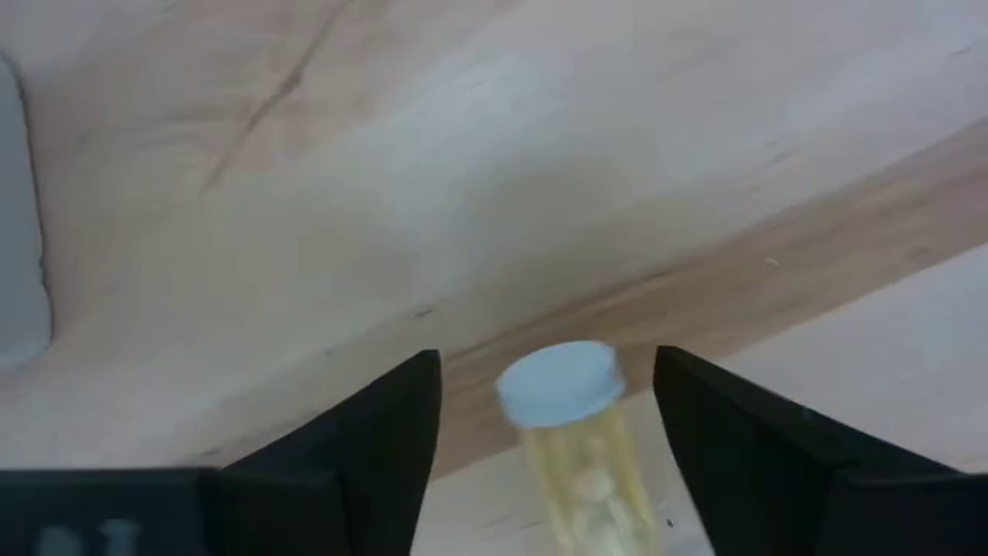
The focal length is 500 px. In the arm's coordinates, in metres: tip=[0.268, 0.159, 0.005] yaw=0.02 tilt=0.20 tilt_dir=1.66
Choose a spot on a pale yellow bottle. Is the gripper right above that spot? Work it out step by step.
Pale yellow bottle: at (561, 386)
Where the gripper would land: (542, 356)
Offset right in the image ≈ 0.004 m
Offset up in the image ≈ -0.005 m
Image right, in the arm's axes = (cos(yaw), sin(yaw)) = (cos(0.02), sin(0.02)) = (1.000, 0.020)
Image up, in the arm's axes = (-sin(yaw), cos(yaw)) = (-0.020, 1.000)
Move = offset right × image right + offset up × image up = 0.004 × (1.000, 0.020) + (-0.005) × (-0.020, 1.000) = (0.004, -0.005) m
New position = tip + move = (0.268, 0.159) + (0.004, -0.005) = (0.272, 0.154) m
Length of the move = √(0.004² + (-0.005)²) = 0.006 m
Lined up (within 0.02 m)? 0.006 < 0.02, so yes
